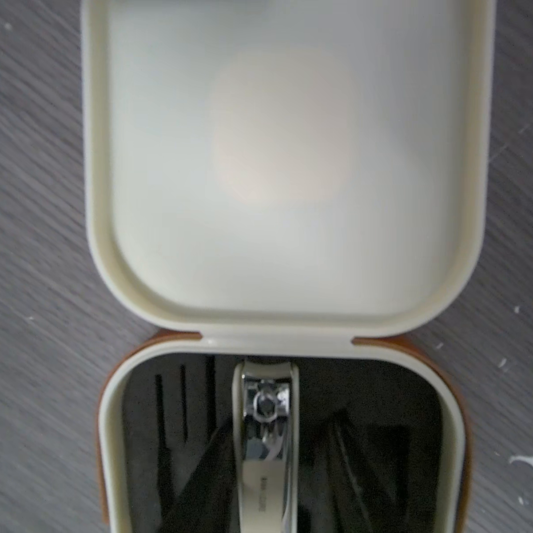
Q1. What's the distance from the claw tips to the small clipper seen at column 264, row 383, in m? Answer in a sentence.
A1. The distance from the fingertips to the small clipper seen at column 264, row 383 is 0.026 metres.

